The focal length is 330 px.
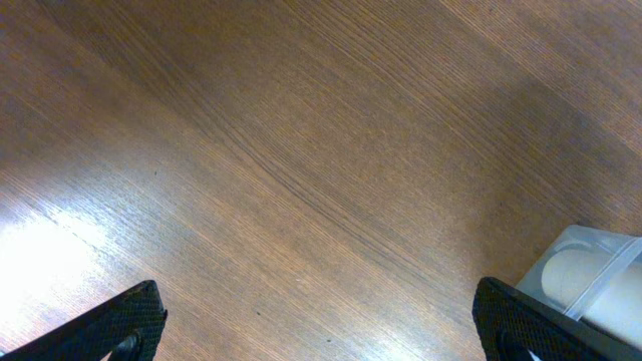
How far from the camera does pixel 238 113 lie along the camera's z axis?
1.219 ft

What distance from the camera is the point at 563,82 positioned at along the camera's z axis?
35.5 centimetres

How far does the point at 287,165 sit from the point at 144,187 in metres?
0.17

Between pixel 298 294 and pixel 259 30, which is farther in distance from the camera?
pixel 298 294

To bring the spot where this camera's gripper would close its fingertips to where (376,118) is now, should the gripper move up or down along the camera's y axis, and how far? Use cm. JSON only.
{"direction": "up", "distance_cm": 10.4}

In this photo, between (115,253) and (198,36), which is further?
(115,253)

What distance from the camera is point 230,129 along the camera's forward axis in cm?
37.4

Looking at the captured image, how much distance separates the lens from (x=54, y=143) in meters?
0.38

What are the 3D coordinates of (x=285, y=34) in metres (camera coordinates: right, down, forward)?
(-0.041, -0.164, 0.362)

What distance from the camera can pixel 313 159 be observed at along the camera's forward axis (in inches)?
14.67

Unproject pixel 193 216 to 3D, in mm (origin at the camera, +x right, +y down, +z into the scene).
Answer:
(-152, 41, 384)

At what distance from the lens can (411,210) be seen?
37.3 centimetres

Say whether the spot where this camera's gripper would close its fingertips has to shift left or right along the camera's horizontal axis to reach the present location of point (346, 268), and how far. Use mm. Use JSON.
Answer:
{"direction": "right", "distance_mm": 30}

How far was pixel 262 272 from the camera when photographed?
1.269 feet

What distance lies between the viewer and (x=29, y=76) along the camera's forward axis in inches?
14.88

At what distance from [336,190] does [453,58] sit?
0.20 m

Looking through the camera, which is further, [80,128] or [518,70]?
[80,128]

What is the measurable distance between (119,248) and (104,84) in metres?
0.19

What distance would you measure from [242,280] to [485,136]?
1.069ft

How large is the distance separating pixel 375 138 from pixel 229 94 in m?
0.17

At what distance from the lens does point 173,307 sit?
0.40 metres

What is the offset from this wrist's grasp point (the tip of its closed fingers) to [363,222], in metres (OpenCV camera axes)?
(0.049, 0.013, 0.281)

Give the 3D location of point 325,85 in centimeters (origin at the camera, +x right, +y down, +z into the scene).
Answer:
(0.4, -10.7, 36.5)

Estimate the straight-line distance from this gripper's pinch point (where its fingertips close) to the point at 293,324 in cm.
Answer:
32.8
